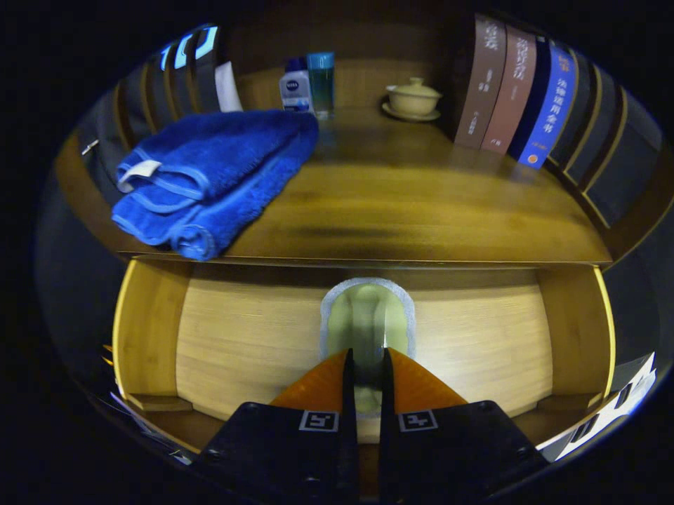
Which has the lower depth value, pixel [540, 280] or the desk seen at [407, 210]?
The desk seen at [407, 210]
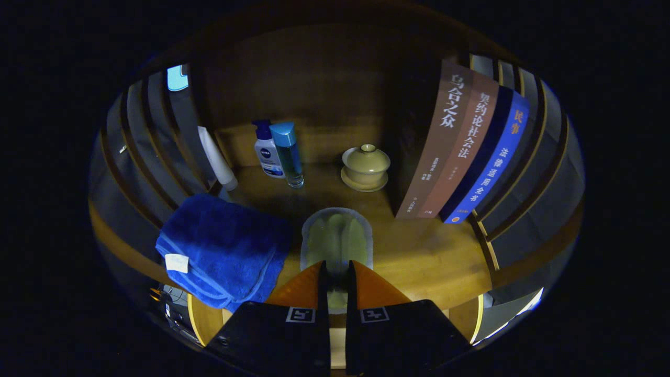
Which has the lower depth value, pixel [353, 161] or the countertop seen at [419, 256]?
The countertop seen at [419, 256]
